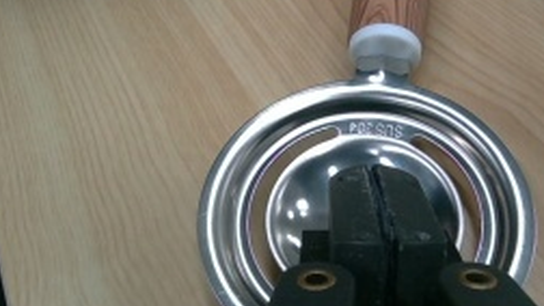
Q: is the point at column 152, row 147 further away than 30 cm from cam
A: no
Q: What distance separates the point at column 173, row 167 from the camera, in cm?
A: Close to 13.6 cm.
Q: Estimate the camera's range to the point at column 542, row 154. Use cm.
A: The camera is 11.1 cm from the point at column 542, row 154.
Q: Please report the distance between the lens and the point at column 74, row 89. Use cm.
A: Roughly 16.2 cm.
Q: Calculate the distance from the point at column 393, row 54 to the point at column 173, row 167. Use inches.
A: Roughly 2.6 in.
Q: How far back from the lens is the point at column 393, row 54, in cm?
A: Close to 11.3 cm.
